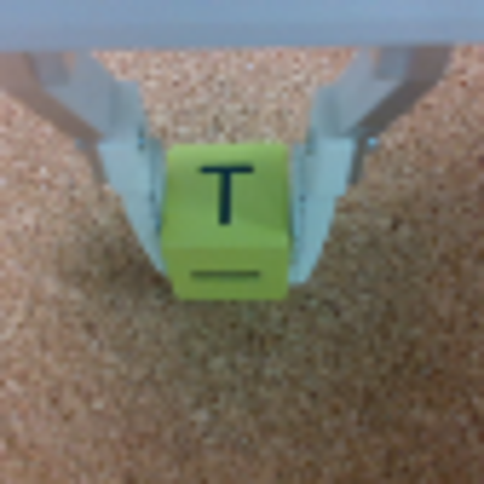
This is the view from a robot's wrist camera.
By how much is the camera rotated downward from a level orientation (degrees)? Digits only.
60

